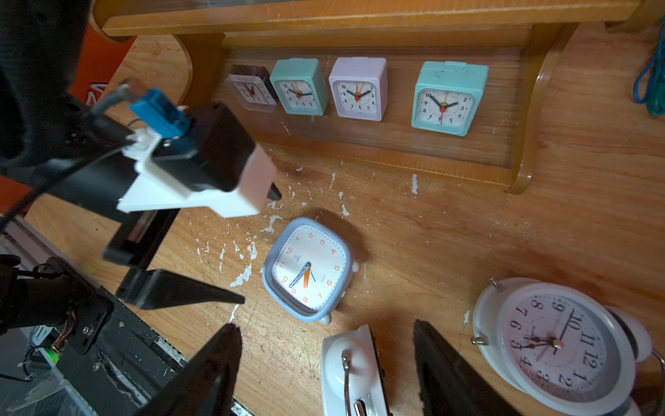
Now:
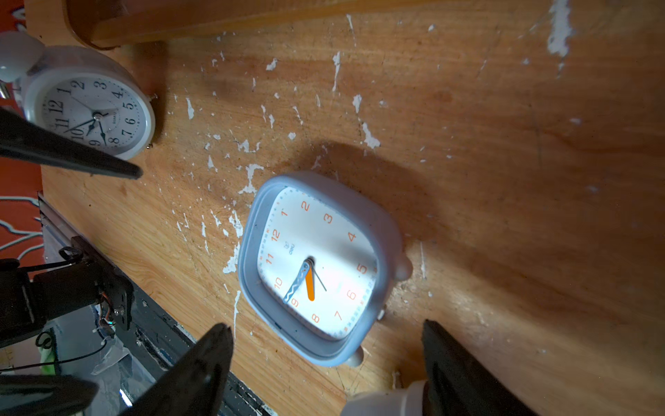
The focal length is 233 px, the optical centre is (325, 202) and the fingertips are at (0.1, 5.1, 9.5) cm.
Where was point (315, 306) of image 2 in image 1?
[306, 291]
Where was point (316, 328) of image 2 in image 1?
[305, 305]
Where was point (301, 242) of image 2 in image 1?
[304, 254]
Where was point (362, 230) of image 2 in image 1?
[341, 247]
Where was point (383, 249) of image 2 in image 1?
[349, 257]
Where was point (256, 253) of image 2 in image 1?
[274, 261]
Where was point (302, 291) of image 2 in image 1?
[300, 282]
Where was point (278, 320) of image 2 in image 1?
[284, 298]
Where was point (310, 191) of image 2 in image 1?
[316, 227]
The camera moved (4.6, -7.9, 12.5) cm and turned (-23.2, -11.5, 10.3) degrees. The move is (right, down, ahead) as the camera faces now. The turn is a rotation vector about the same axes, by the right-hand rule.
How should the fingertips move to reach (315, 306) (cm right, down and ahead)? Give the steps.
In image 1: (306, 291)
Lens distortion: small
Corrected for the turn = (306, 291) rotated by (23.2, 11.5, -10.3) degrees = (360, 191)
Shift in y = 191 - 306 = -115 px
Pixels from centre = 191 - 202 = -11 px
Depth = (focal length * move down - pixels from centre * move ahead) / shift = (233 * (-7.9) - (-11) * 12.5) / (-115) = (-1840.7 - (-137.5)) / (-115) = -1703.2 / (-115) = 14.8 cm
Right of the camera: about -0.6 cm
Down from the camera: about 6.1 cm
Offset = (right, down, depth) - fingertips = (-0.6, 6.1, 14.8) - (0.1, 5.1, 9.5) = (-0.7, 1.0, 5.3) cm
Between the fingers? no
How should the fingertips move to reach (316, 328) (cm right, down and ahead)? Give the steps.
In image 1: (305, 305)
Lens distortion: small
Corrected for the turn = (305, 305) rotated by (23.2, 11.5, -10.3) degrees = (361, 203)
Shift in y = 203 - 328 = -125 px
Pixels from centre = 203 - 202 = 1 px
Depth = (focal length * move down - pixels from centre * move ahead) / shift = (233 * (-7.9) - 1 * 12.5) / (-125) = (-1840.7 - 12.5) / (-125) = -1853.2 / (-125) = 14.8 cm
Right of the camera: about -0.6 cm
Down from the camera: about 7.4 cm
Offset = (right, down, depth) - fingertips = (-0.6, 7.4, 14.8) - (0.1, 5.1, 9.5) = (-0.7, 2.3, 5.3) cm
Between the fingers? no
